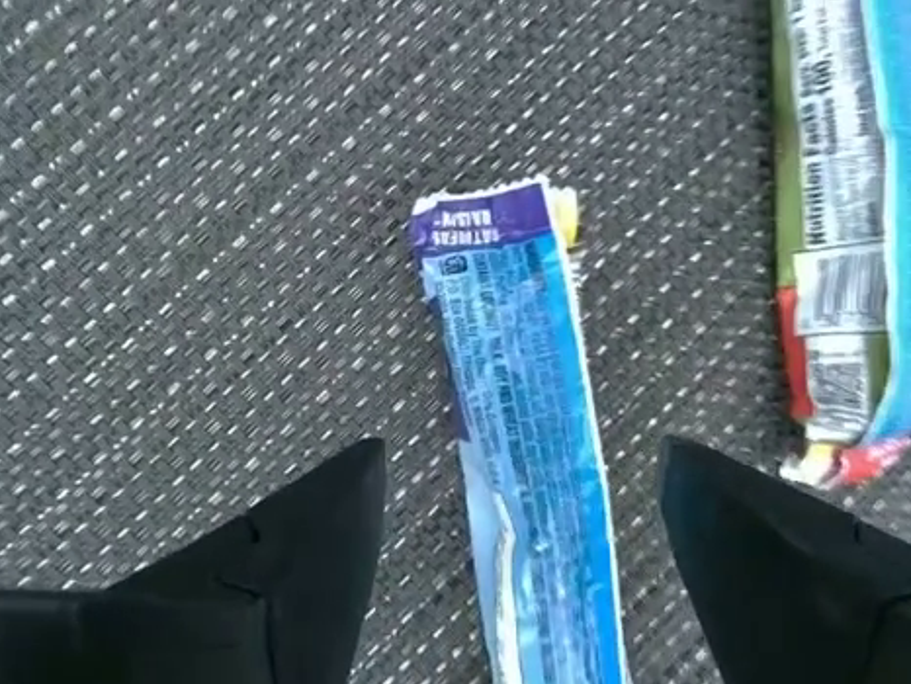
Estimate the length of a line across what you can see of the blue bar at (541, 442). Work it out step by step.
True span ≈ 2.7 cm
Edges: (461, 452), (599, 436)
Apparent span = √((599 - 461)² + (452 - 436)²) = 139 px
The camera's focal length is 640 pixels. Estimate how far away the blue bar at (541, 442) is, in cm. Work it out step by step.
Distance from the camera = focal length × true span / apparent span = 640 × 2.7 / 139 = 12.4 cm
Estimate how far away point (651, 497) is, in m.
0.146
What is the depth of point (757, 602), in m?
0.076
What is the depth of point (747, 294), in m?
0.147
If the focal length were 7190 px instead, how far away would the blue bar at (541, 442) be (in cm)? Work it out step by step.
Distance from the camera = focal length × true span / apparent span = 7190 × 2.7 / 139 = 139.7 cm
